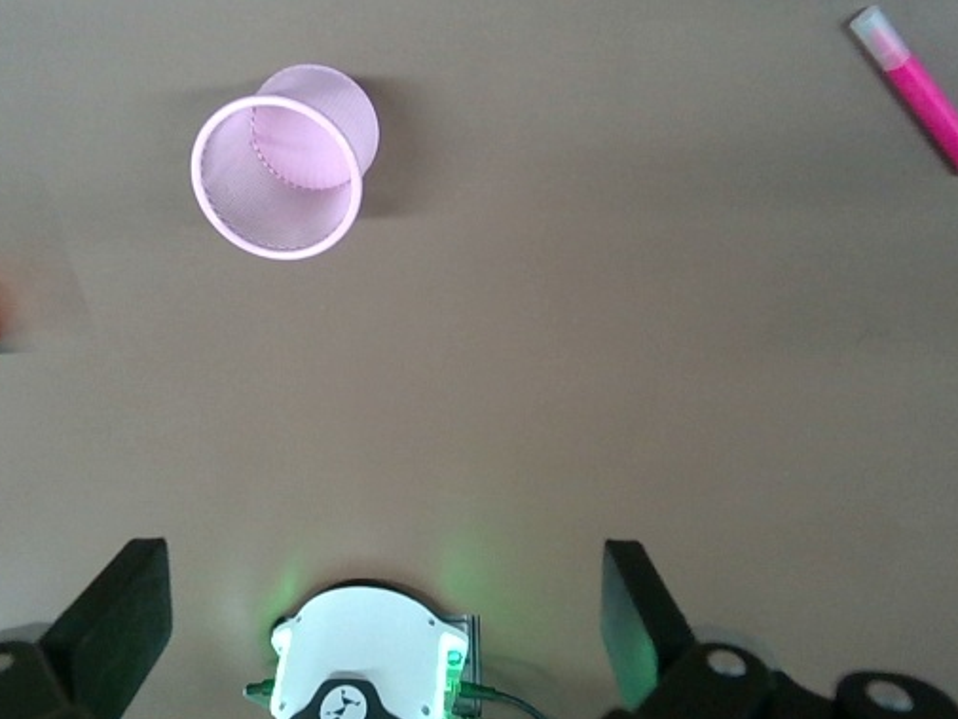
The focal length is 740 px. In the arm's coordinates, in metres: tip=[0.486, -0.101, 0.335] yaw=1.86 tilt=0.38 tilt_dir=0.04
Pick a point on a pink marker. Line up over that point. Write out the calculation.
Pink marker: pixel (917, 88)
Spot straight below the gripper: (464, 172)
Offset right in the picture: about 0.261 m
Offset up in the picture: about 0.054 m
Picture right, in the arm's axes = (cos(yaw), sin(yaw)) = (cos(1.86), sin(1.86)) = (-0.285, 0.958)
Picture up, in the arm's axes = (-sin(yaw), cos(yaw)) = (-0.958, -0.285)
Move = offset right * picture right + offset up * picture up = 0.261 * (-0.285, 0.958) + 0.054 * (-0.958, -0.285) = (-0.126, 0.235) m
Goal = tip + move = (0.486, -0.101) + (-0.126, 0.235) = (0.360, 0.134) m
Length of the move = sqrt((-0.126)^2 + 0.235^2) = 0.267 m
Lined up to begin with (within 0.02 m)? 0.267 >= 0.02, so no
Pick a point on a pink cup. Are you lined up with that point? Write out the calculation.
Pink cup: pixel (281, 160)
Spot straight below the gripper: (464, 172)
Offset right in the picture: about -0.117 m
Offset up in the picture: about 0.009 m
Picture right, in the arm's axes = (cos(yaw), sin(yaw)) = (cos(1.86), sin(1.86)) = (-0.285, 0.958)
Picture up, in the arm's axes = (-sin(yaw), cos(yaw)) = (-0.958, -0.285)
Move = offset right * picture right + offset up * picture up = -0.117 * (-0.285, 0.958) + 0.009 * (-0.958, -0.285) = (0.025, -0.115) m
Goal = tip + move = (0.486, -0.101) + (0.025, -0.115) = (0.511, -0.216) m
Length of the move = sqrt(0.025^2 + (-0.115)^2) = 0.118 m
Lined up (within 0.02 m)? 0.118 >= 0.02, so no
